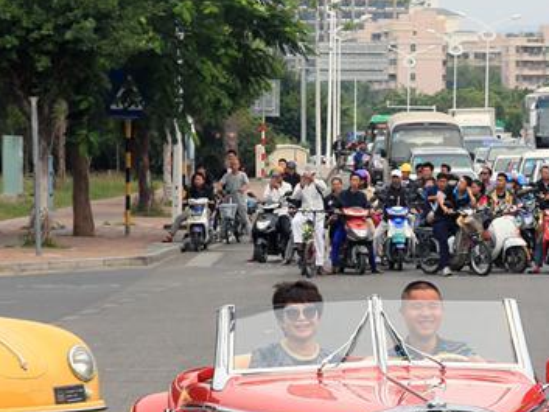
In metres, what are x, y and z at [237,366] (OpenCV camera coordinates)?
(-0.16, 0.71, 8.44)

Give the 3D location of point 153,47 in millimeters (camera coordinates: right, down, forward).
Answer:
(-2487, -3254, 39444)

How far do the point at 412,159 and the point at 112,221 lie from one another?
10.3 meters

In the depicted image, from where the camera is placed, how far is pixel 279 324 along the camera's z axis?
8539 millimetres

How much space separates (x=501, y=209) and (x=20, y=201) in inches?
1183

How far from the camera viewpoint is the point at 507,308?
875cm

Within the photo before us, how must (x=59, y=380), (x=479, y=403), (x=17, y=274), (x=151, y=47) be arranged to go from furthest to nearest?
(x=151, y=47) > (x=17, y=274) > (x=59, y=380) > (x=479, y=403)

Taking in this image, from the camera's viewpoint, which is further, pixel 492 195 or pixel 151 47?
pixel 151 47

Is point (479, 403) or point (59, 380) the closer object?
point (479, 403)

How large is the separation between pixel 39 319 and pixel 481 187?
11.9 m

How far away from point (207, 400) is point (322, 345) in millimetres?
573

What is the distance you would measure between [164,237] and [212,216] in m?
1.90

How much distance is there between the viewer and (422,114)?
180 ft

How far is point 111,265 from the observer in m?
35.6

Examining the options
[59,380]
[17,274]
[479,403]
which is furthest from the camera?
[17,274]

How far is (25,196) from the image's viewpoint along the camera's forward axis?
6319 centimetres

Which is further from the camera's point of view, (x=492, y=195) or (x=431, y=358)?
(x=492, y=195)

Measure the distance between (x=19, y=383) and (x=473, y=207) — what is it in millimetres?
19934

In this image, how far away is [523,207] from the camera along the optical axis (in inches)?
1296

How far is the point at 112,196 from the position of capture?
6575 centimetres

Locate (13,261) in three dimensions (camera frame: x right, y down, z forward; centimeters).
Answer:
(-467, 100, 3431)

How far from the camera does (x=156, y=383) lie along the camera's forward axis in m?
17.5

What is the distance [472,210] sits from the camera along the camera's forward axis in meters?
32.5
